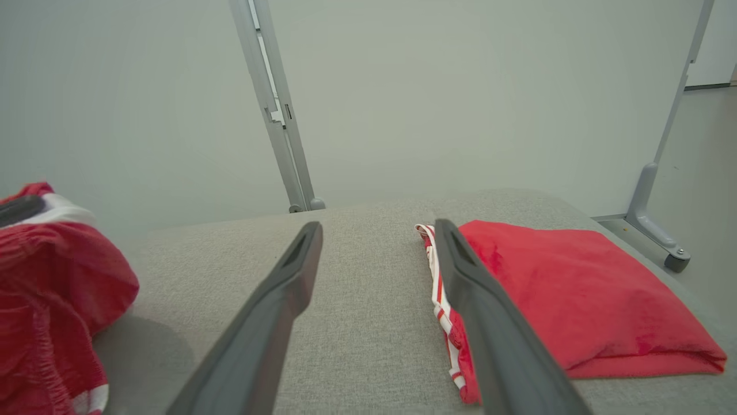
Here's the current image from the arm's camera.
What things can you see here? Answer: Red cloth items, gripper fingers, a grey surface, pale panels and metal frames.
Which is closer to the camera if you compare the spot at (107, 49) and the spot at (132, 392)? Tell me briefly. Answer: The nearer one is the spot at (132, 392).
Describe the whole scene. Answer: Two gripper fingers reach out over a grey, fabric-like surface. A red cloth item with striped trim lies flat on the right, and another bunched red and white cloth item is at the left edge. Behind them are pale panels held by metal frames.
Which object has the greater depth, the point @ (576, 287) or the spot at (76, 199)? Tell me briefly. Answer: Probably the spot at (76, 199).
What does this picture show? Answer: It shows a gripper over a grey surface with red cloth items on it and pale panels standing behind.
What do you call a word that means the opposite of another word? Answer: A word with the opposite meaning is called an antonym.
